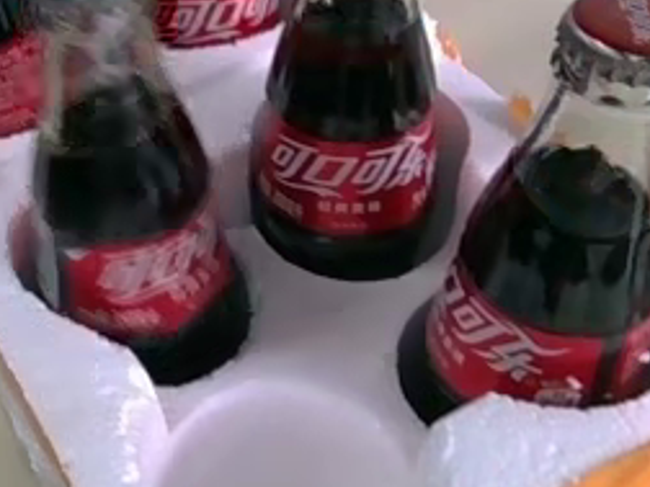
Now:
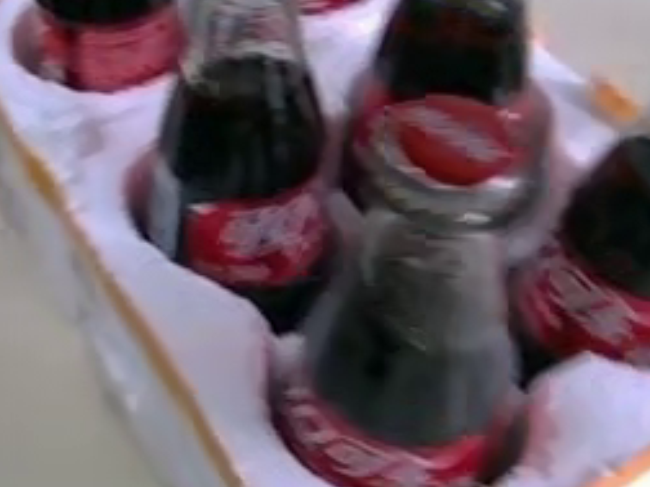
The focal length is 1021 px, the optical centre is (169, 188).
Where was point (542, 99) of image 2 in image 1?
[461, 119]
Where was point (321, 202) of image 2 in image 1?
[214, 239]
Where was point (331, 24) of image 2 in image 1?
[235, 53]
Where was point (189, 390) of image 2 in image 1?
[57, 450]
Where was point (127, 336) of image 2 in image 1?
[4, 393]
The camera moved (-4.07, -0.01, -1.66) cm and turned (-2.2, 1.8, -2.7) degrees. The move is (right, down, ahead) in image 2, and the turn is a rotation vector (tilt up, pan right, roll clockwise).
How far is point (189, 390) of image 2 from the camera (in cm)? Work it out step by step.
In image 1: (57, 450)
Lens distortion: small
Corrected for the turn = (57, 450) rotated by (2.2, -1.8, 2.7) degrees = (14, 403)
Shift in x = 14 − 189 = -175 px
Pixels from centre = 14 − 169 = -155 px
Depth = (focal length × move right − pixels from centre × move ahead) ÷ shift = (1021 × (-4.07) − (-155) × (-1.66)) ÷ (-175) = (-4155.47 − 257.3) ÷ (-175) = -4412.77 ÷ (-175) = 25.2 cm
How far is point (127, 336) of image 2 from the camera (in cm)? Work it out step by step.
In image 1: (4, 393)
Lens distortion: small
Corrected for the turn = (4, 393) rotated by (2.2, -1.8, 2.7) degrees = (-36, 345)
Shift in x = -36 − 127 = -163 px
Pixels from centre = -36 − 169 = -205 px
Depth = (focal length × move right − pixels from centre × move ahead) ÷ shift = (1021 × (-4.07) − (-205) × (-1.66)) ÷ (-163) = (-4155.47 − 340.3) ÷ (-163) = -4495.77 ÷ (-163) = 27.6 cm
